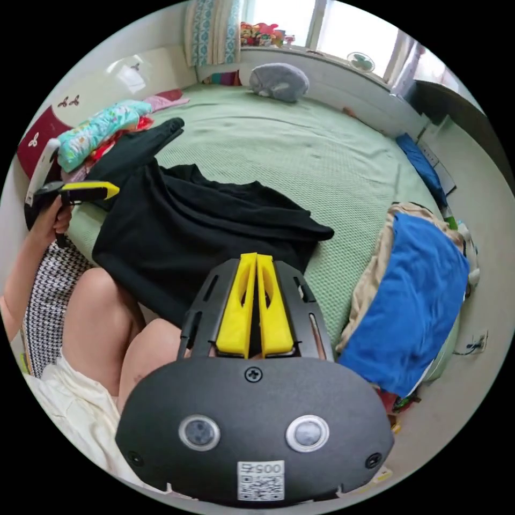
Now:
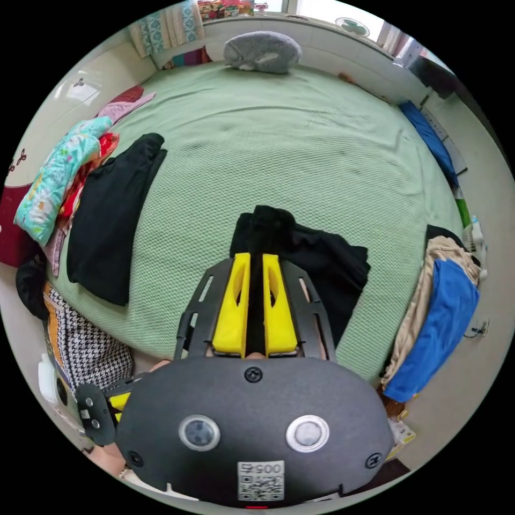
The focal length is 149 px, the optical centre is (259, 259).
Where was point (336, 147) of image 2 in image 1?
[305, 141]
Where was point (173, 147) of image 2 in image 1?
[188, 130]
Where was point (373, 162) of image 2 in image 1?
[337, 154]
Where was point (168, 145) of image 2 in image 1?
[185, 128]
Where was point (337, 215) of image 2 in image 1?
[288, 172]
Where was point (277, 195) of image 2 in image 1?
[245, 157]
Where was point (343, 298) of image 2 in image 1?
[278, 217]
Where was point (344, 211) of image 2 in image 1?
[295, 172]
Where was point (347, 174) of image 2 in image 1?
[307, 155]
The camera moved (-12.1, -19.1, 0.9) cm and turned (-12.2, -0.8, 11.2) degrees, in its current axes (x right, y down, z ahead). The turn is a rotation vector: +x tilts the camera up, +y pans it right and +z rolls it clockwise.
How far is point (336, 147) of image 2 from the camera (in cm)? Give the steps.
In image 1: (305, 141)
Lens distortion: too large to triangulate
Depth by eye ≈ 27.6 cm
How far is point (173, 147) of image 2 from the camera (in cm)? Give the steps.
In image 1: (188, 130)
Lens distortion: too large to triangulate
Depth by eye ≈ 26.8 cm
